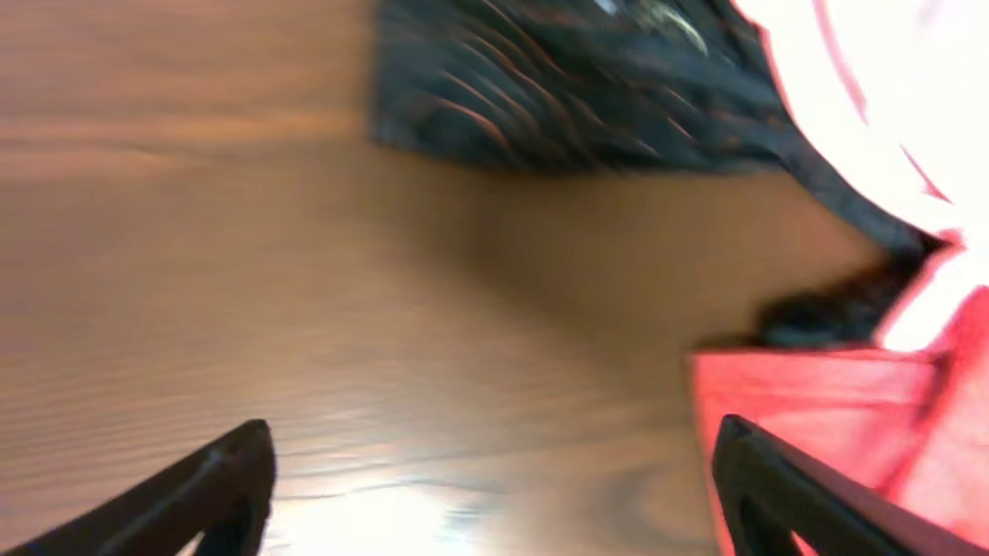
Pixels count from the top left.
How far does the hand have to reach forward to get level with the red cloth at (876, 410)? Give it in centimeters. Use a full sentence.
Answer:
The red cloth at (876, 410) lies ahead of the gripper tips, along the gripper axis, by 11.7 centimeters.
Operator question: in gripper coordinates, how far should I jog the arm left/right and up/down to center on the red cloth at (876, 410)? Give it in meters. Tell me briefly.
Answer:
It's 0.182 meters to the right and 0.084 meters down.
